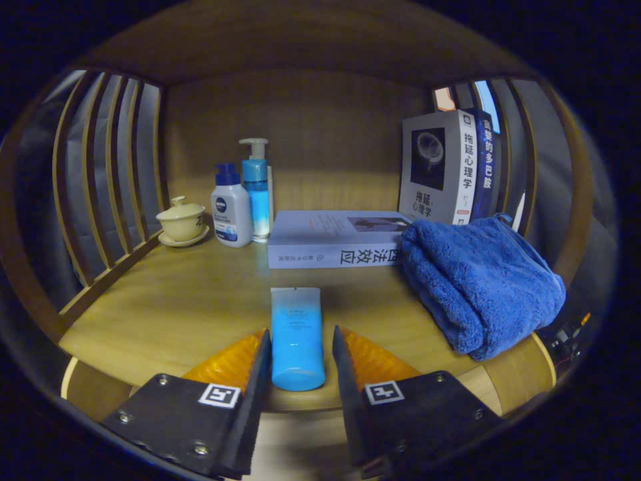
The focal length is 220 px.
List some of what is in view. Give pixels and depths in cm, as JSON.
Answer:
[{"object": "wooden countertop", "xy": [171, 308], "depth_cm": 16.7}]

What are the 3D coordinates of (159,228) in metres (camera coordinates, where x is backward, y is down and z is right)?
(-0.318, -0.028, -0.289)

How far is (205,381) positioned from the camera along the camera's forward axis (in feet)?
0.222

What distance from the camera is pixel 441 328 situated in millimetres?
153

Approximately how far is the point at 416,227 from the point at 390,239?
0.054m

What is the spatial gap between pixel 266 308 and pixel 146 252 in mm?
246

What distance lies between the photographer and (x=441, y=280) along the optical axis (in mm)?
164

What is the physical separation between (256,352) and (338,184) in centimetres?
35.3

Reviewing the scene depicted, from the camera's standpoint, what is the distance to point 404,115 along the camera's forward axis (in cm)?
34.6

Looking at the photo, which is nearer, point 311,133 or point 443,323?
point 443,323

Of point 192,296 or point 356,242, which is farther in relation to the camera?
point 356,242

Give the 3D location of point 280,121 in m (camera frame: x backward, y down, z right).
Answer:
(-0.326, -0.240, -0.065)

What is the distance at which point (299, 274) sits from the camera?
0.247 m

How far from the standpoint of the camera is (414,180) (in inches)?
13.85

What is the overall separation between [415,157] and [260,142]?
26.0 centimetres

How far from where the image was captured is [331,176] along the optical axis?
1.265ft

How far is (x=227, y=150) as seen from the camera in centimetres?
33.2

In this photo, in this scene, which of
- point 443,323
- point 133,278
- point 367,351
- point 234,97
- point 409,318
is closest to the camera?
point 367,351
